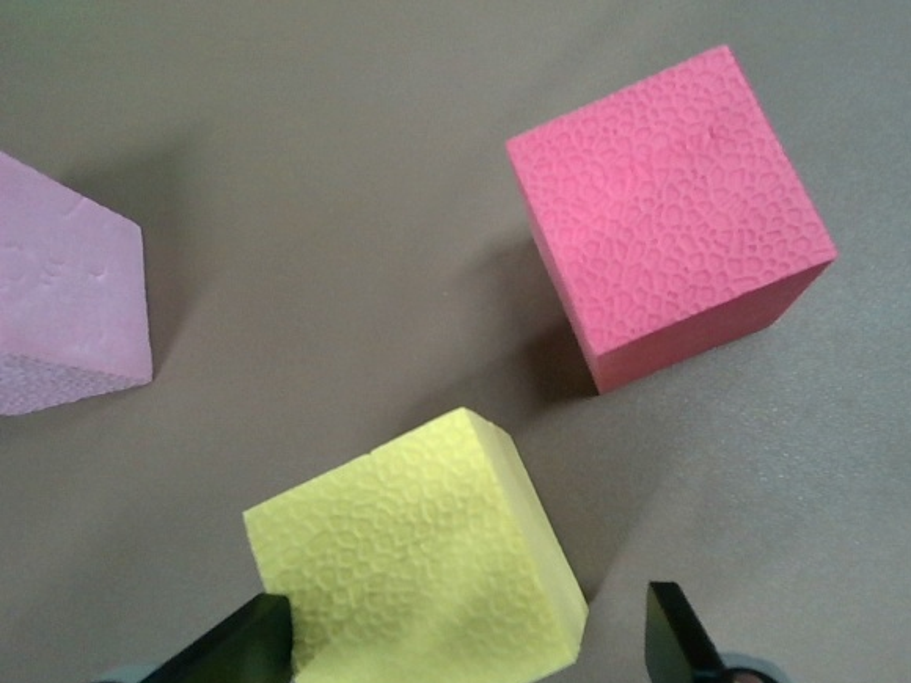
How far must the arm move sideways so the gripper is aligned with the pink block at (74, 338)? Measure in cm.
left 12.7cm

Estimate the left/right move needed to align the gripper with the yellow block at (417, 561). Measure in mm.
left 10mm

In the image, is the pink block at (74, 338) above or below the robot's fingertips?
above

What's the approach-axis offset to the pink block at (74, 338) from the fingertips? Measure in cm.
3.4cm

